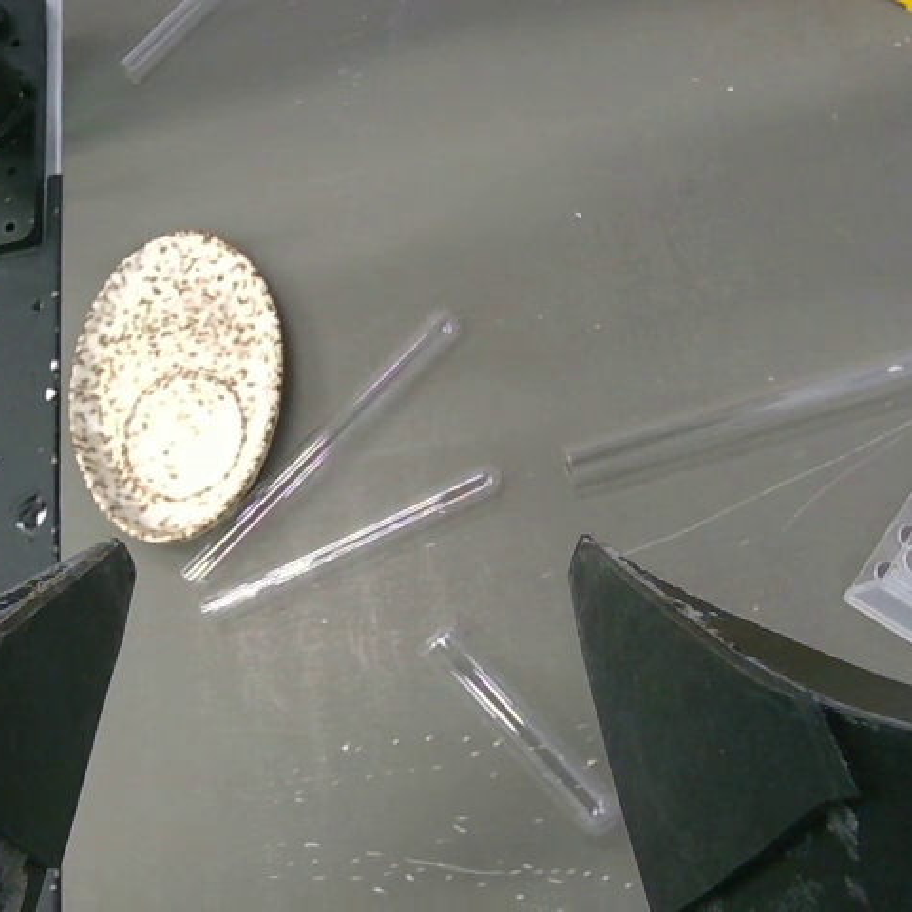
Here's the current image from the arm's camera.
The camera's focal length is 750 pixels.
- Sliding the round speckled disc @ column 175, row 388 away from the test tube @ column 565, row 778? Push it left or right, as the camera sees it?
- Left.
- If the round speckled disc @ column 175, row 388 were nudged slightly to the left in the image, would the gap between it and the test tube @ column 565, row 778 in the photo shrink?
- No.
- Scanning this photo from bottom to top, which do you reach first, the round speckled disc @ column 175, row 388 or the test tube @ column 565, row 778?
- The test tube.
